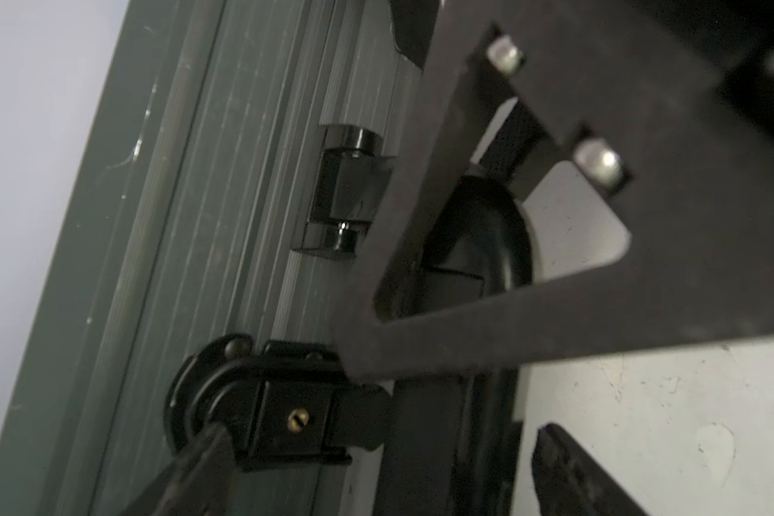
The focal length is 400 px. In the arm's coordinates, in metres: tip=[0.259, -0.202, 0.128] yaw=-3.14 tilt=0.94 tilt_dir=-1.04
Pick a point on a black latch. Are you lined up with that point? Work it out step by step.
Black latch: pixel (284, 417)
Where the gripper would land if lowered straight down: (391, 444)
Error right in the picture: about -0.030 m
Error up in the picture: about 0.004 m
Picture right, in the arm's axes = (cos(yaw), sin(yaw)) = (cos(-3.14), sin(-3.14)) = (-1.000, -0.002)
Picture up, in the arm's axes = (-sin(yaw), cos(yaw)) = (0.002, -1.000)
Move = error right * picture right + error up * picture up = -0.030 * (-1.000, -0.002) + 0.004 * (0.002, -1.000) = (0.030, -0.004) m
Target = tip + move = (0.259, -0.202) + (0.030, -0.004) = (0.289, -0.206) m
Distance to move = sqrt(0.030^2 + (-0.004)^2) = 0.030 m
Lined up (within 0.02 m)? 0.030 >= 0.02, so no
